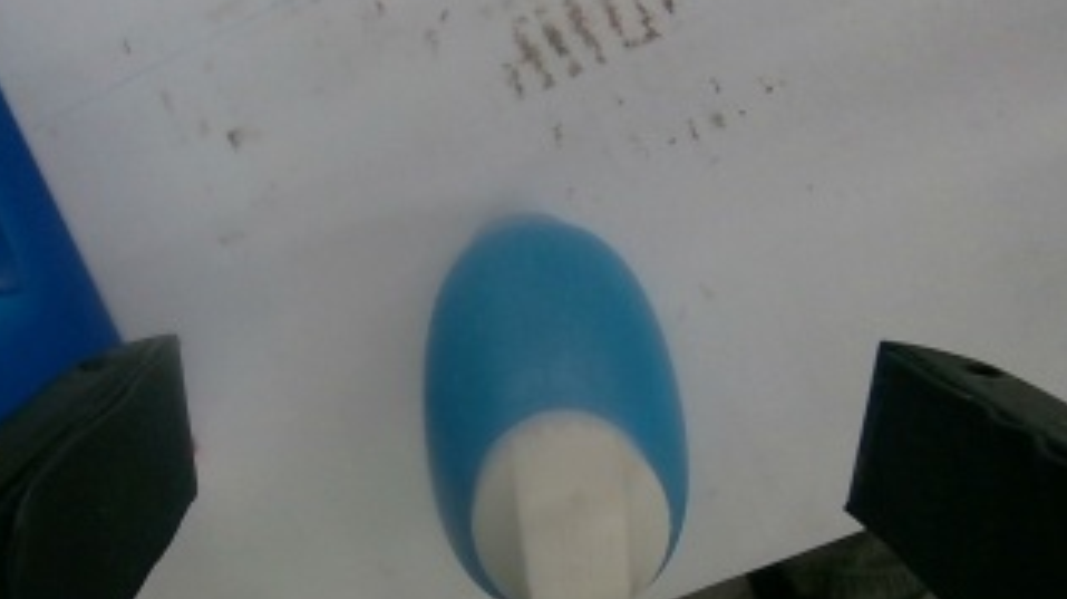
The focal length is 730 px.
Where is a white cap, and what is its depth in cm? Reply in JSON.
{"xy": [570, 500], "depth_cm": 11.4}
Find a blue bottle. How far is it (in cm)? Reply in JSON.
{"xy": [556, 433], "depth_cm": 12.4}
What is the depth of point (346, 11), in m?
0.291
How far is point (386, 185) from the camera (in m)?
0.300
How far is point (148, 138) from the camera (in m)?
0.303
